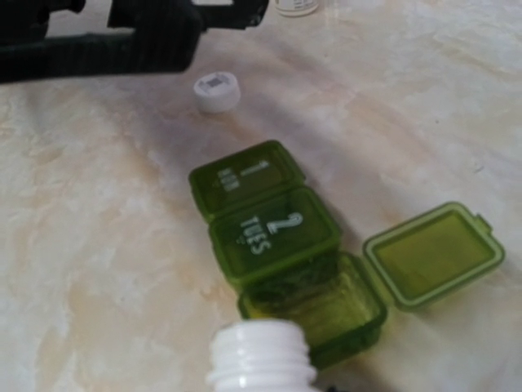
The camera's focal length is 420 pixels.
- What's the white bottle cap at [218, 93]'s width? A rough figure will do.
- 1 inch
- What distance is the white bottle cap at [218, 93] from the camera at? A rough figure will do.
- 9 inches
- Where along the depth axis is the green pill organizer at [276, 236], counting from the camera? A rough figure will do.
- 5 inches
